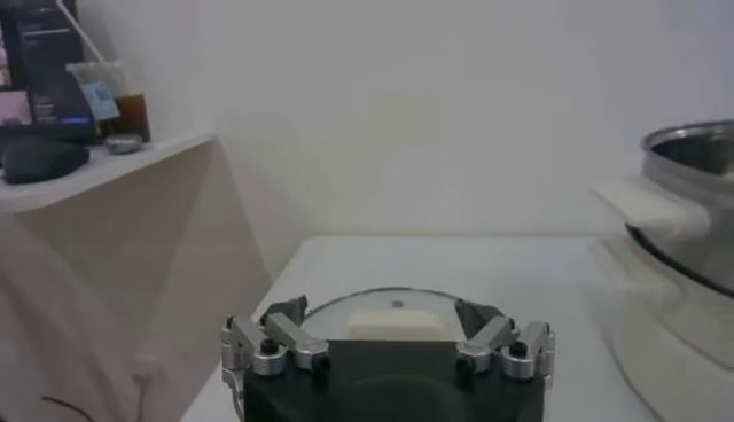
Q: I want to know how far pixel (354, 64) is from pixel (141, 114). [centimetres] A rough figure will do. Leave out the unit.
A: 34
Q: Give an estimate of the distance between pixel (204, 84) and pixel (172, 299). [centimetres] A rough figure will do. Leave out the unit.
A: 49
Q: please estimate depth for pixel (141, 114)
[centimetres] A rough figure will do. Leave out the unit.
A: 59
